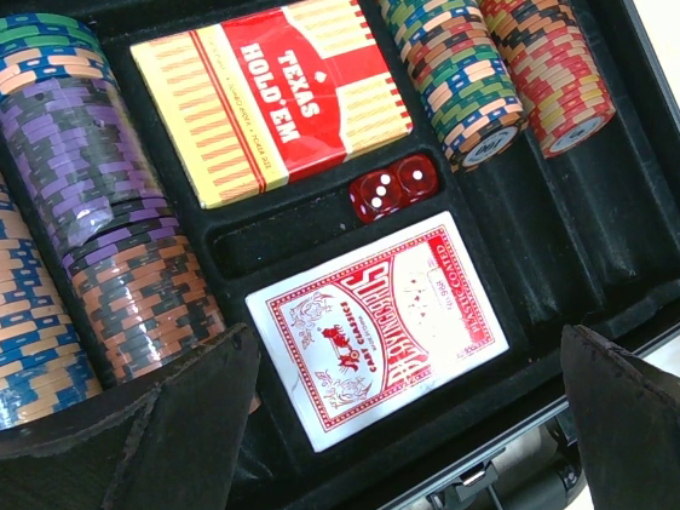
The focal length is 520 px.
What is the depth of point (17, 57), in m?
0.161
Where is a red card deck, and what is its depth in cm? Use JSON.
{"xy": [376, 326], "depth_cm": 20.8}
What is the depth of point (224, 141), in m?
0.195
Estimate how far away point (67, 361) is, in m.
0.164
